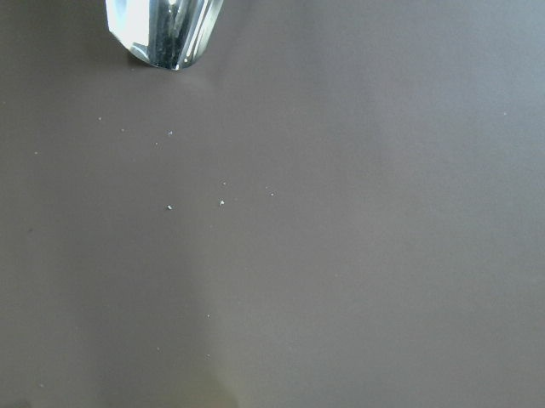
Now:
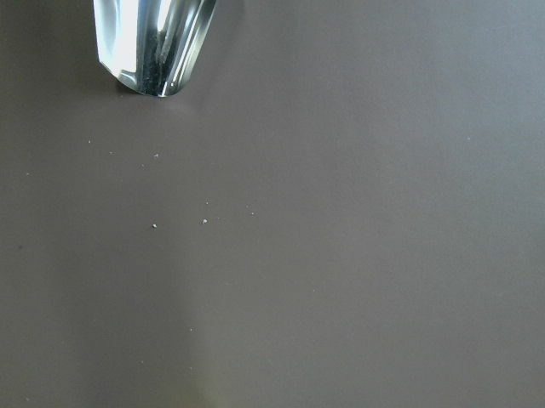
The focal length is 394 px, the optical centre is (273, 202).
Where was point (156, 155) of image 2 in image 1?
[170, 133]
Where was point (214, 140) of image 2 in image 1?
[231, 116]
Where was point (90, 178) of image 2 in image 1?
[102, 157]
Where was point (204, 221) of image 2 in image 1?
[221, 202]
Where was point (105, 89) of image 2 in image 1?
[116, 62]
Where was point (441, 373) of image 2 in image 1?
[470, 362]
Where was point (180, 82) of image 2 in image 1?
[195, 54]
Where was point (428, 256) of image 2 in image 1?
[459, 239]
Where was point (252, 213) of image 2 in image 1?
[272, 194]
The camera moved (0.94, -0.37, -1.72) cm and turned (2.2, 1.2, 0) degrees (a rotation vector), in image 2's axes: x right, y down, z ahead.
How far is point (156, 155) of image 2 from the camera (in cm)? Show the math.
Match in image 1: (170, 133)
Lens distortion: small
Corrected for the turn = (170, 133) rotated by (-2.2, -1.2, 0) degrees = (162, 148)
Parallax in y = 148 - 155 = -7 px, too small to triangulate
Depth by eye ≈ 31.1 cm
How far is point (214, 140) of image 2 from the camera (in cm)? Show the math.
Match in image 1: (231, 116)
Lens distortion: small
Corrected for the turn = (231, 116) rotated by (-2.2, -1.2, 0) degrees = (223, 132)
Parallax in x = 223 - 214 = 9 px, too small to triangulate
Depth by eye ≈ 31.2 cm
